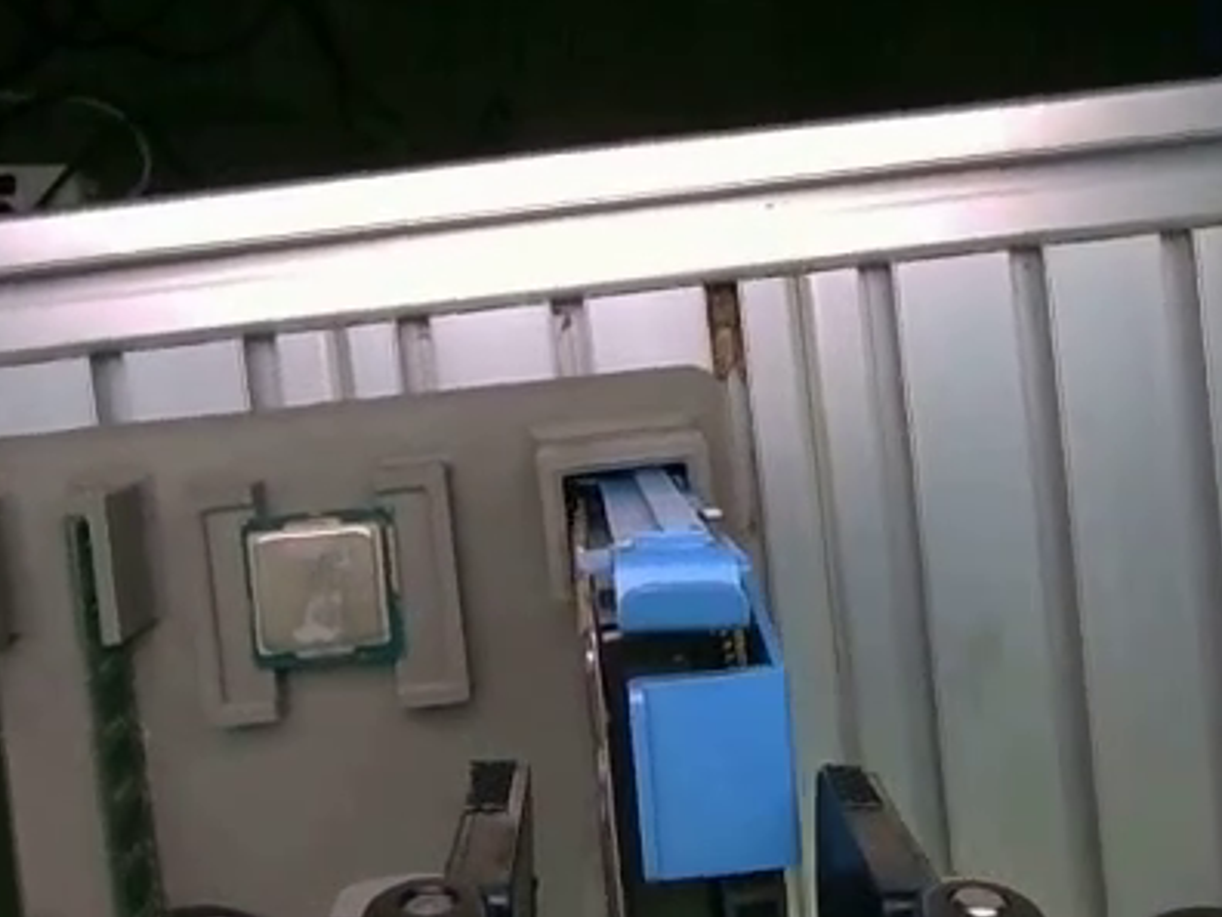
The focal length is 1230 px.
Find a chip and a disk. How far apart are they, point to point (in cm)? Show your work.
Chip: at (322, 588), depth ≈ 29.5 cm
Disk: at (683, 702), depth ≈ 15.7 cm
Difference in the image plane ≈ 7.9 cm
Depth difference = 29.5 - 15.7 = 13.8 cm
Distance = √(difference in the image plane² + depth difference²) = √(7.9² + 13.8²) = 15.9 cm
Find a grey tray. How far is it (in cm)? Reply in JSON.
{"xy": [54, 483], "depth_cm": 30.4}
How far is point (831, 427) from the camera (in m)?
0.317
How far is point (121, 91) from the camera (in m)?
1.136
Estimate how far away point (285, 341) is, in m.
0.314
